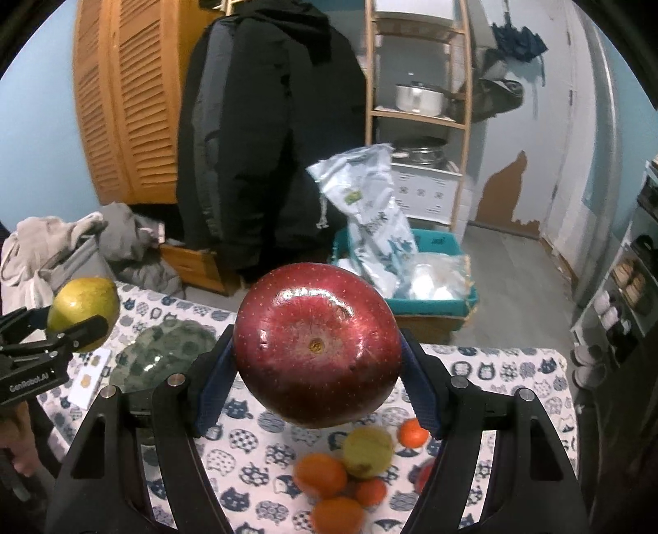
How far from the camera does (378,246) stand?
21.98 inches

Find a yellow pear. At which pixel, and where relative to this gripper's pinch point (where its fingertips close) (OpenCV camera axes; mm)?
(368, 452), offset (57, 180, 102)

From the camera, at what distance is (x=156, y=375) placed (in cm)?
37.0

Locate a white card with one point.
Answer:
(89, 378)

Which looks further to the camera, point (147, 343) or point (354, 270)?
point (354, 270)

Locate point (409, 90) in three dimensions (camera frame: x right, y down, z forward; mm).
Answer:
(260, -501, 563)

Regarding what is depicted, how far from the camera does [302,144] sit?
538mm

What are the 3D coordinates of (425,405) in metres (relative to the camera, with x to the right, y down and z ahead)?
(0.035, 0.046, 0.069)

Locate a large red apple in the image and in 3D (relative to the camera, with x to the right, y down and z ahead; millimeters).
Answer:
(317, 345), at (0, 27, 82)

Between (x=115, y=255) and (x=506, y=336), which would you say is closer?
(x=115, y=255)

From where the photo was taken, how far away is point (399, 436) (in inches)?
11.47

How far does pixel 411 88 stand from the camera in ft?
1.811

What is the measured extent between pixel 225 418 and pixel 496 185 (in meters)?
1.721

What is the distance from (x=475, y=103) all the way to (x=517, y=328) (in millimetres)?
890

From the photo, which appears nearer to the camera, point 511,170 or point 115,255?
point 115,255

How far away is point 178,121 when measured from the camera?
57.5 cm

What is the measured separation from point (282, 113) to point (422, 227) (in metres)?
0.522

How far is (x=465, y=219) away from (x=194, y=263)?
46.49 inches

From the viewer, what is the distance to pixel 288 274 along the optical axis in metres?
0.097

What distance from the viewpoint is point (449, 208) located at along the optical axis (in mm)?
669
